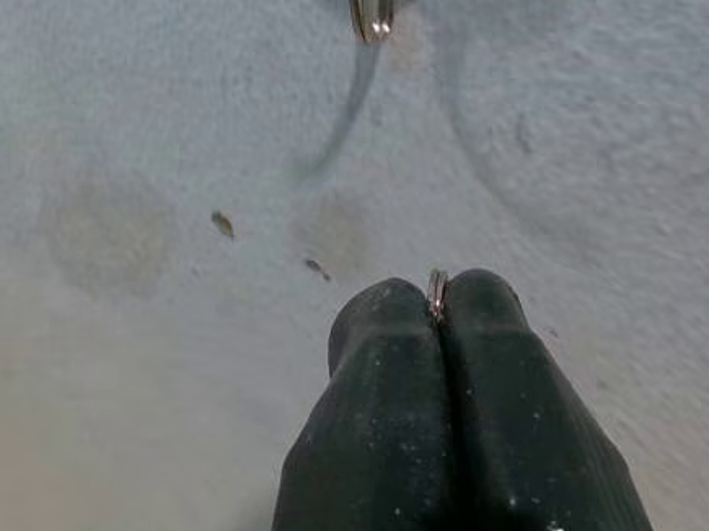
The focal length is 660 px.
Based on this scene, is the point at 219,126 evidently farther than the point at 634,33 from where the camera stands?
Yes

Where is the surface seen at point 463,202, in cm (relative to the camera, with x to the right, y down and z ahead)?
(2.5, -1.5, 15.2)

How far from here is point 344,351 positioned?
0.274ft

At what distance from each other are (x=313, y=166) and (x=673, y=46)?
0.09 metres

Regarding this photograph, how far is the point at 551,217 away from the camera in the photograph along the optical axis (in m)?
0.14

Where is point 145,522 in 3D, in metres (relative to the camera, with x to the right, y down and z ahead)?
(-0.097, 0.119, 0.308)

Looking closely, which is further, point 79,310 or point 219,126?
point 79,310

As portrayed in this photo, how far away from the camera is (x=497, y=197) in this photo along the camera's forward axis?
14.6 centimetres

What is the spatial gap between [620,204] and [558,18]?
0.04 meters

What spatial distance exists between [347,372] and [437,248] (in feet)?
0.30

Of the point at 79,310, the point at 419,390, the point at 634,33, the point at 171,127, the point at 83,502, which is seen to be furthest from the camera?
the point at 83,502

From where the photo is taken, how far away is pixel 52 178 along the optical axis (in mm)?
248

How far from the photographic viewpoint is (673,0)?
113mm

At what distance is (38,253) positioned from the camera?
0.27 meters

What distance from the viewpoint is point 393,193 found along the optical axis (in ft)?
0.53

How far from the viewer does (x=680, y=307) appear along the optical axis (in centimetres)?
13.1

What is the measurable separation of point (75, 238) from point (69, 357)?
0.215 feet

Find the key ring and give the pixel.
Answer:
(437, 292)
